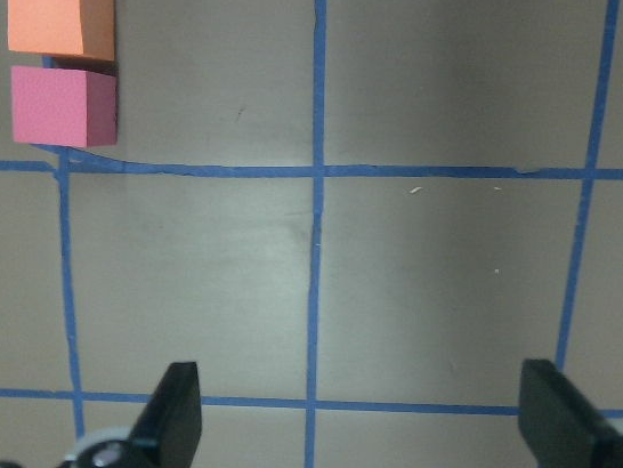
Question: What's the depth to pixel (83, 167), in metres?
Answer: approx. 0.494 m

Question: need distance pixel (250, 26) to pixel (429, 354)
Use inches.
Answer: approx. 13.6 in

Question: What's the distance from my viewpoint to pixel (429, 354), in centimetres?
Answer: approx. 52.2 cm

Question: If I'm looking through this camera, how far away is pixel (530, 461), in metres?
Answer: approx. 0.544 m

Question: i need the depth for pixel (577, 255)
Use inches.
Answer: approx. 19.3 in

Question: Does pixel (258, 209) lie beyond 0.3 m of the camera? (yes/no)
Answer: yes

